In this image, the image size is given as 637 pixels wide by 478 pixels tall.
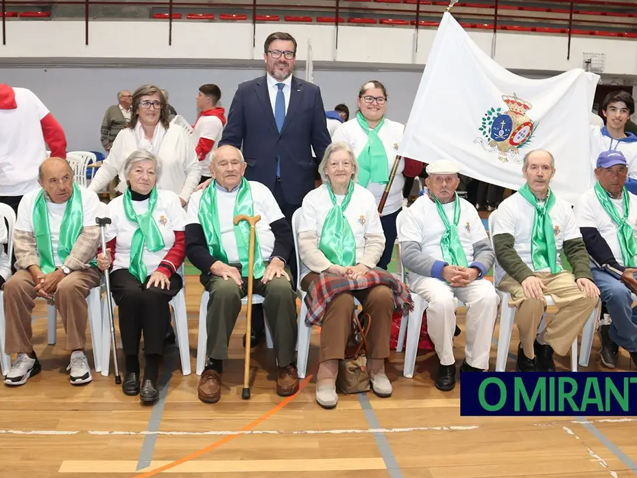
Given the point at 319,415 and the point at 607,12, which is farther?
the point at 607,12

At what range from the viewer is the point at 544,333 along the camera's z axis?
3686mm

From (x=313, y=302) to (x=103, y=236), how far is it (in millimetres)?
1119

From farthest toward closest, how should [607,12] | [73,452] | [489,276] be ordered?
[607,12] → [489,276] → [73,452]

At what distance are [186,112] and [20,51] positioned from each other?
2986 millimetres

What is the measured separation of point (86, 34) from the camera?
1039 centimetres

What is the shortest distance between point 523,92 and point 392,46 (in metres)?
7.15

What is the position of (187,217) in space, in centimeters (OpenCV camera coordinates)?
(-70, -12, 359)

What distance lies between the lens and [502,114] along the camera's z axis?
427 centimetres

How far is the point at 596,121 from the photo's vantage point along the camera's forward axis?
558 cm

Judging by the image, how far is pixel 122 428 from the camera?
292cm

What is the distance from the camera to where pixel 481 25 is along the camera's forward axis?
11700mm

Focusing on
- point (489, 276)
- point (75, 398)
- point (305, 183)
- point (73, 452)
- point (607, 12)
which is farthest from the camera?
point (607, 12)

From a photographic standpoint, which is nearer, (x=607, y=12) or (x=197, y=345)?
(x=197, y=345)

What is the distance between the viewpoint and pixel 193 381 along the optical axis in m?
3.51

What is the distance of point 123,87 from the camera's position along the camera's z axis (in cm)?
1191

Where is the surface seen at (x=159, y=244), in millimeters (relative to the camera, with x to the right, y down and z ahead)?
(-834, 29, 3540)

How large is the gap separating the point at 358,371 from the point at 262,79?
1707 mm

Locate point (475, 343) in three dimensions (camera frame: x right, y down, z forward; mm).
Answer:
(796, 530, 3518)

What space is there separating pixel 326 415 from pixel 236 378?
2.11 feet

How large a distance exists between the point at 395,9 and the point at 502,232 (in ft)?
31.4

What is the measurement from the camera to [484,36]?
36.7ft

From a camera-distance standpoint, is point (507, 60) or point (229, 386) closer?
point (229, 386)
